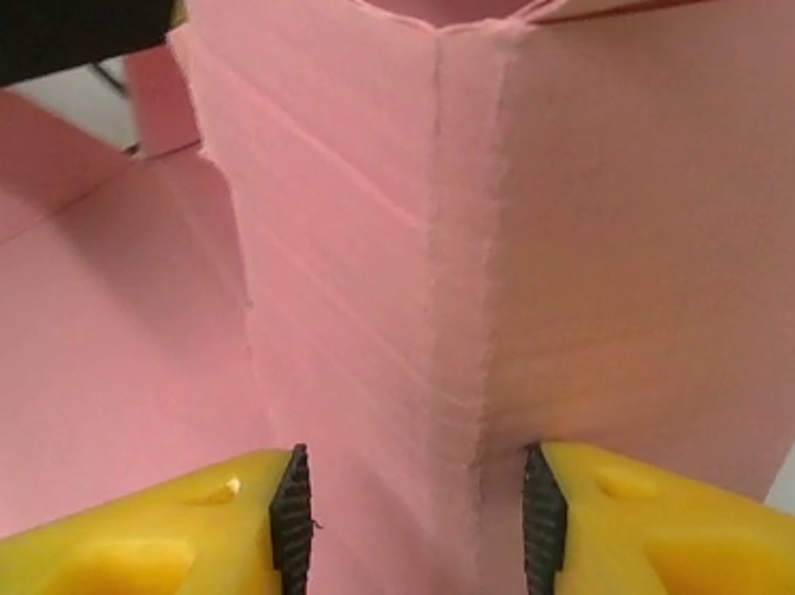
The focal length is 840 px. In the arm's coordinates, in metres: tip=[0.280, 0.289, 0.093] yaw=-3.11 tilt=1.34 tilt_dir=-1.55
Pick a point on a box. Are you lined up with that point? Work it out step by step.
Box: pixel (572, 154)
Where the gripper would land, going straight down: below the image
Gap right in the image ≈ 0.011 m
Gap up in the image ≈ 0.007 m
Image right, in the arm's axes = (cos(yaw), sin(yaw)) = (cos(-3.11), sin(-3.11)) = (-1.000, -0.032)
Image up, in the arm's axes = (-sin(yaw), cos(yaw)) = (0.032, -1.000)
Move = gap right × image right + gap up × image up = 0.011 × (-1.000, -0.032) + 0.007 × (0.032, -1.000) = (-0.011, -0.007) m
Target = tip + move = (0.280, 0.289) + (-0.011, -0.007) = (0.269, 0.282) m
Distance to move = √((-0.011)² + (-0.007)²) = 0.013 m
Lined up (within 0.02 m)? 0.013 < 0.02, so yes
